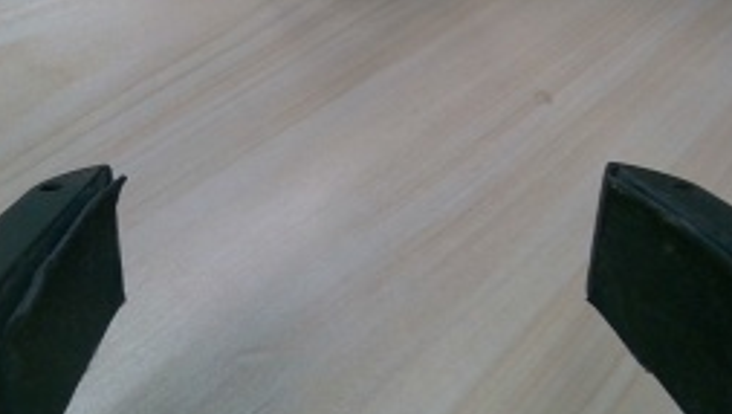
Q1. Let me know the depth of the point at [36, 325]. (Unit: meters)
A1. 0.068 m.

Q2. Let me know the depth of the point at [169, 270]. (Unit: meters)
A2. Maybe 0.150 m.

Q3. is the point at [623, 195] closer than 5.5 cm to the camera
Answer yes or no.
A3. no

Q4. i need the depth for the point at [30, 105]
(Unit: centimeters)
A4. I'd estimate 16.1 cm.

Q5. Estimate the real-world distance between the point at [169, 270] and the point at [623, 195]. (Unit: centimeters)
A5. I'd say 10.3 cm.

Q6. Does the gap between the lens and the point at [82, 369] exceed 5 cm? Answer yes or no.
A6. yes

